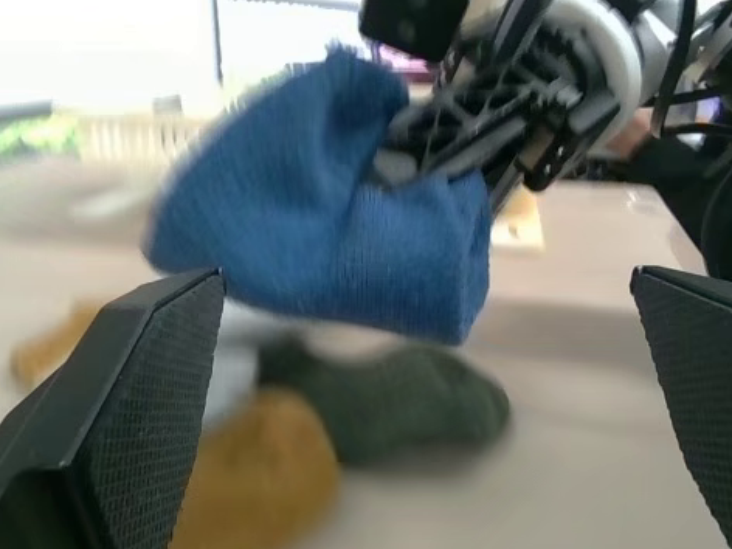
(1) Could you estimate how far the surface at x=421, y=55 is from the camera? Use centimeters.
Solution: approximately 25.6 cm
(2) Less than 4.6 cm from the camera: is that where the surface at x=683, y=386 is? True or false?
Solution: false
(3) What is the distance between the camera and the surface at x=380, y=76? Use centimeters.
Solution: approximately 18.2 cm
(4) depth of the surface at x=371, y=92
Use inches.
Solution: approximately 7.2 in
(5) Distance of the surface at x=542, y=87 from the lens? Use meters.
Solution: approximately 0.214 m
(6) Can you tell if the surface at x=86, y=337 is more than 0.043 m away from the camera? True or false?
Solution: true
